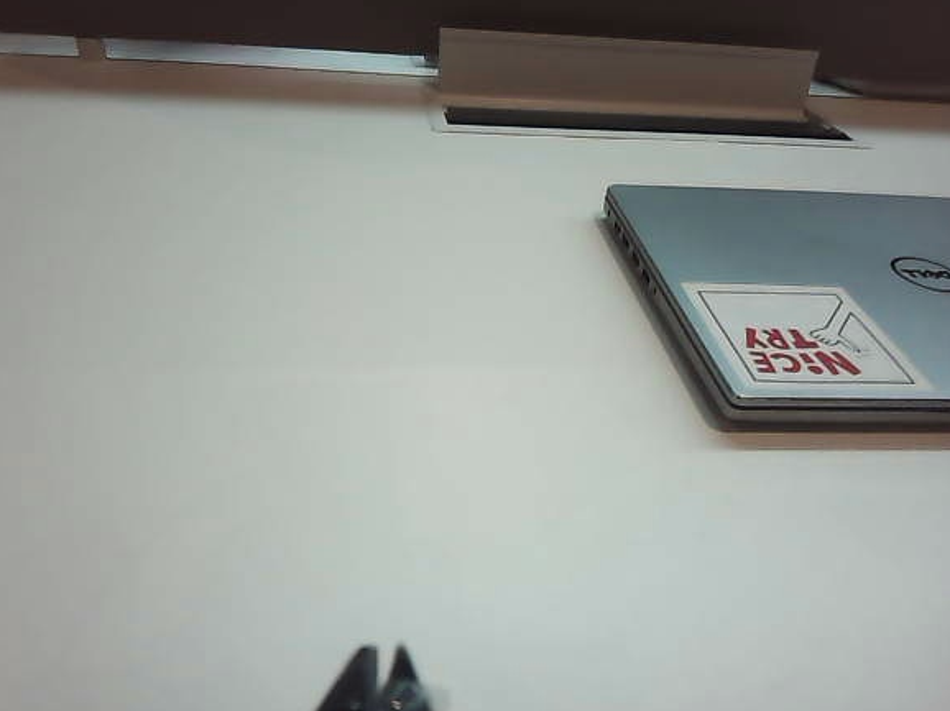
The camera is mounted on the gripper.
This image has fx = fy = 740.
quick check: the white sticker near <802, 335> left or right of the tool tip
Tell me briefly.
The white sticker near <802, 335> is positioned to the gripper's right.
quick check: the round logo near <927, 275> left or right of the tool tip
Tell me briefly.
The round logo near <927, 275> is positioned to the gripper's right.
If I'm looking through this camera, how far away is the white sticker near <802, 335>? Tell me briefly.
From the lens, the white sticker near <802, 335> is about 36.1 centimetres away.
